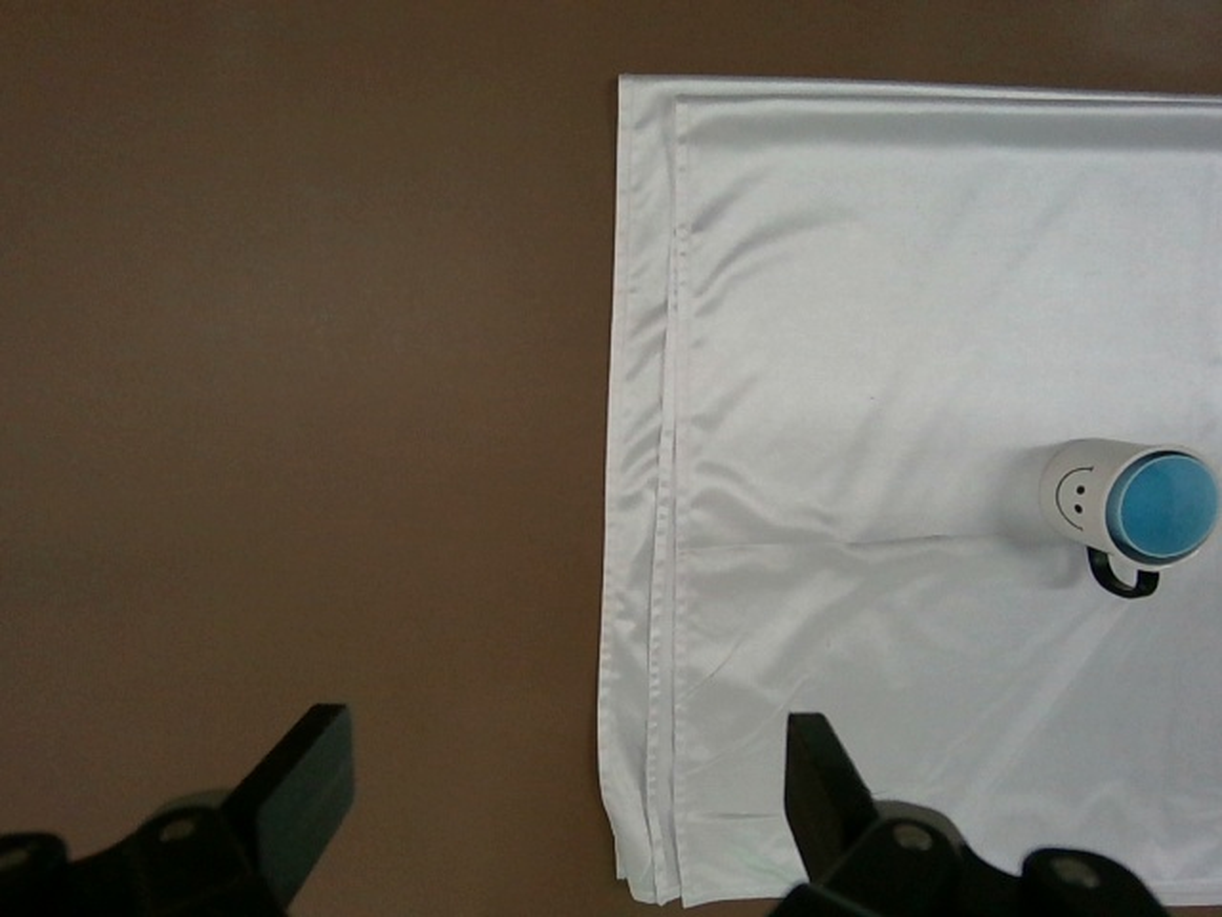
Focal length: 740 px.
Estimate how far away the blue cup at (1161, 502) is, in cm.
54.7
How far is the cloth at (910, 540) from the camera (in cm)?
62.3
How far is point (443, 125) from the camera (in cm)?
56.7
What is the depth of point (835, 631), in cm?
63.3
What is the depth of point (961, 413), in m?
0.610
